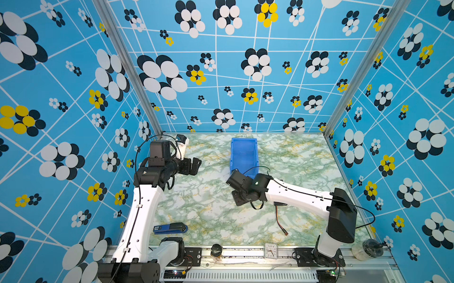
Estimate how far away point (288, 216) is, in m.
0.866
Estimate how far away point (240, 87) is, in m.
1.010
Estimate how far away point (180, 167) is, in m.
0.635
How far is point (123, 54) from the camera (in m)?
0.827
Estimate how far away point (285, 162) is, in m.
1.069
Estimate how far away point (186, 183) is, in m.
0.982
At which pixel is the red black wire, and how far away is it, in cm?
(284, 231), 81.6 cm
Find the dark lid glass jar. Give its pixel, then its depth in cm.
(216, 250), 68.3 cm
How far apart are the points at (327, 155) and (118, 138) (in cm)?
118.3
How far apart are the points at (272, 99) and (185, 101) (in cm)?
53.3
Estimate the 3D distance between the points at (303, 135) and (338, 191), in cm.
81.0
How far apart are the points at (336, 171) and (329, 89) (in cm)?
48.9
